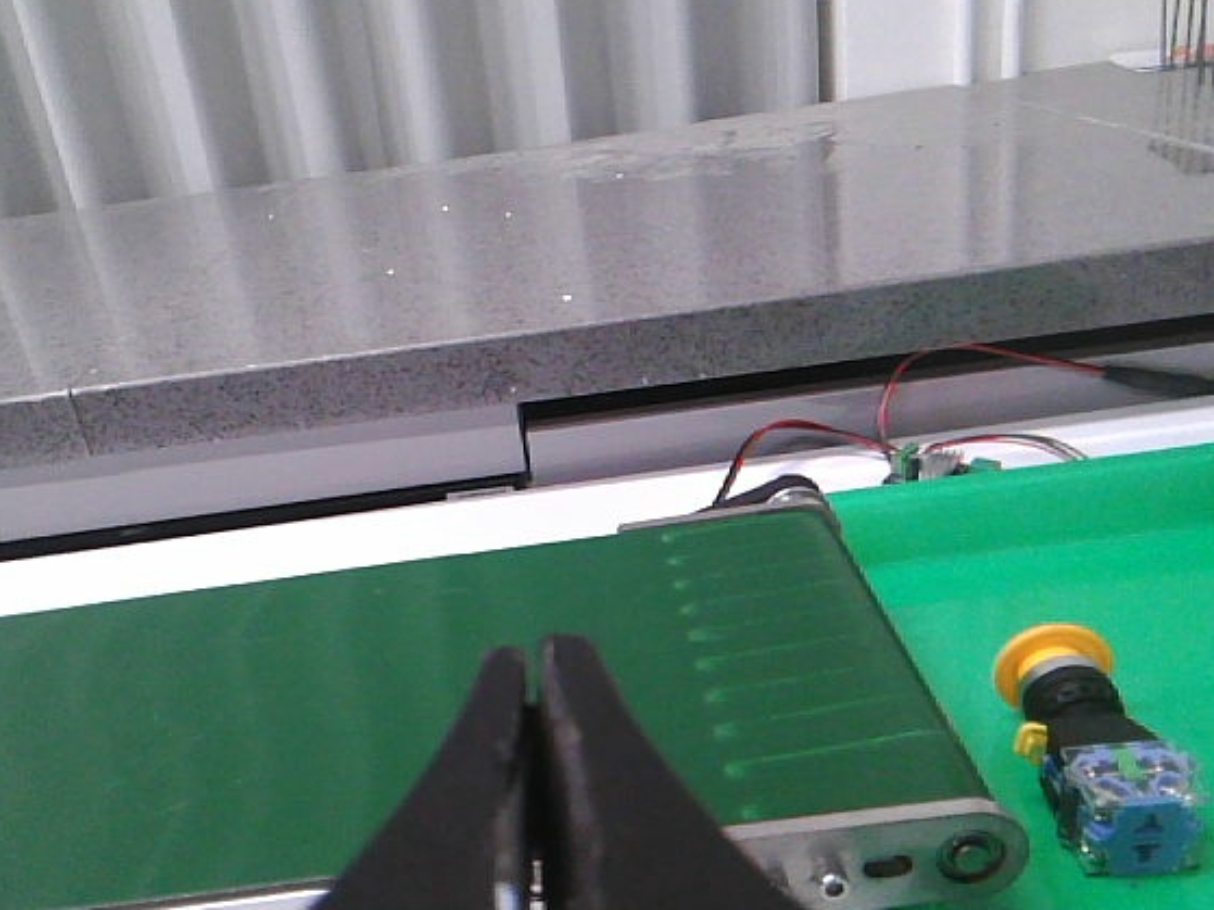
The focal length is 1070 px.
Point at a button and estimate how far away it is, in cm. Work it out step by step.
Pixel: (1099, 737)
Edge pixels: (1041, 627), (1161, 873)
Size in pixels = sqrt((1161 - 1041)^2 + (873 - 627)^2) = 274 px
Actual size: about 8.2 cm
Distance from the camera = focal length * actual size / size in pixels = 1070 * 8.2 / 274 = 32.0 cm
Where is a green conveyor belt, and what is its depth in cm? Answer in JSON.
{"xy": [276, 719], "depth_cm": 32.5}
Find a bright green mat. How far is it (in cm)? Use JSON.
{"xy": [1058, 548], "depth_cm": 46.6}
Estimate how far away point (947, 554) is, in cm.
47.1
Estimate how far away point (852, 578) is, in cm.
35.2
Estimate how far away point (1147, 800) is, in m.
0.303
